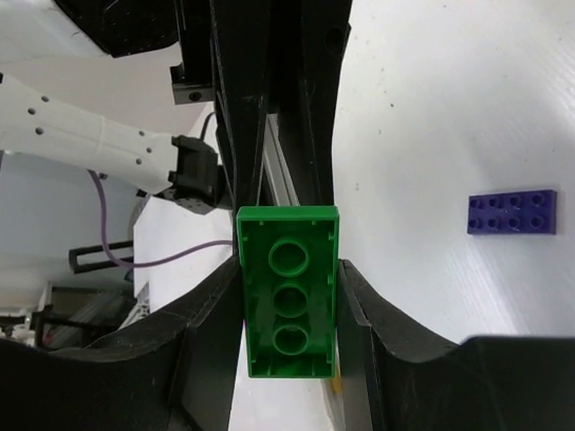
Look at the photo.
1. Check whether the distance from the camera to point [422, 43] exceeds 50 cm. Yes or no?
No.
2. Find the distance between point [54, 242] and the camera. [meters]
2.558 m.
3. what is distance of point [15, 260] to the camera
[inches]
99.6 in.
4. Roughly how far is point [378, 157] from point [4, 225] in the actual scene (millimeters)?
2623 mm.
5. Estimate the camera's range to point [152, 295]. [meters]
0.936 m.
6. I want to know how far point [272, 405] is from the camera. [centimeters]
50.2 cm.
